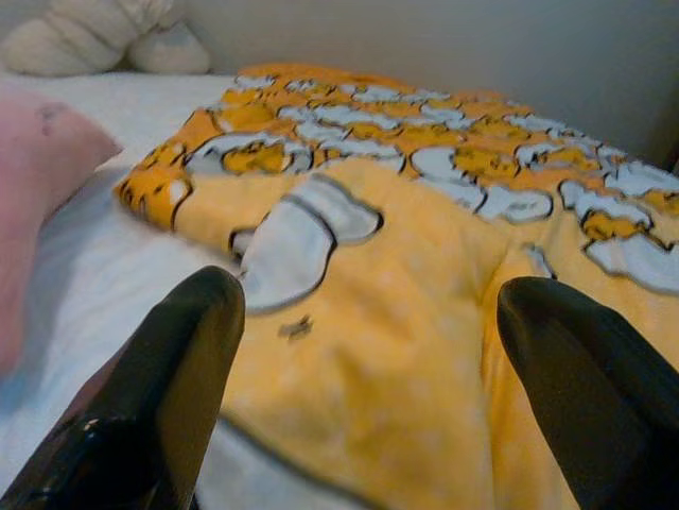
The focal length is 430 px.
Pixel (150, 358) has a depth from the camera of 0.064 meters.
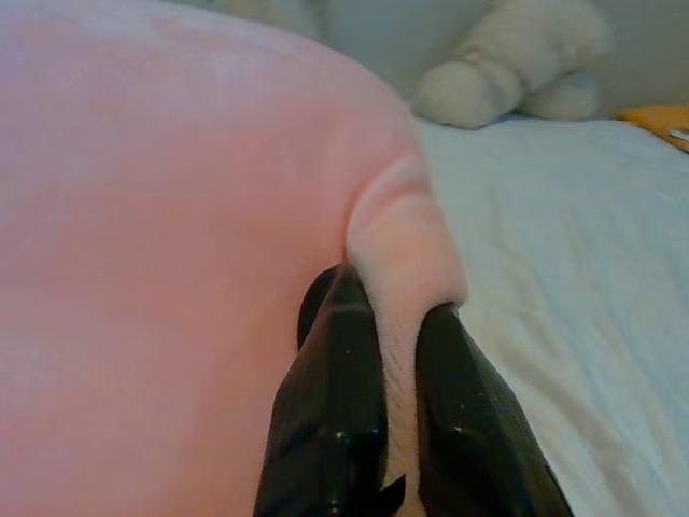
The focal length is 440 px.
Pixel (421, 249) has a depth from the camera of 0.080 meters.
